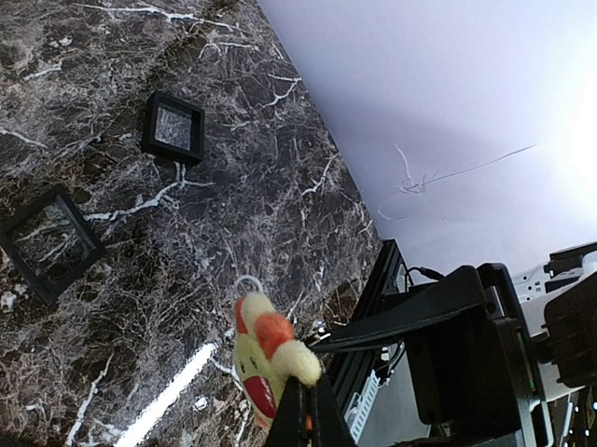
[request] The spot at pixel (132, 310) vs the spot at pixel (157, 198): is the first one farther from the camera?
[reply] Nope
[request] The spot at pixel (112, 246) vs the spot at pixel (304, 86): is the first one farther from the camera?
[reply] Nope
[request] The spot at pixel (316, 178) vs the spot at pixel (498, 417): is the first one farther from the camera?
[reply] Yep
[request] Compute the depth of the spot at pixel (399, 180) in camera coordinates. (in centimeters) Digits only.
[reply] 69.3
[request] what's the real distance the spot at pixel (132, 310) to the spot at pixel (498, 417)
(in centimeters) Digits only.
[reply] 27.5
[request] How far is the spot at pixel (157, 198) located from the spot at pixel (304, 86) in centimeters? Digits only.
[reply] 43.5
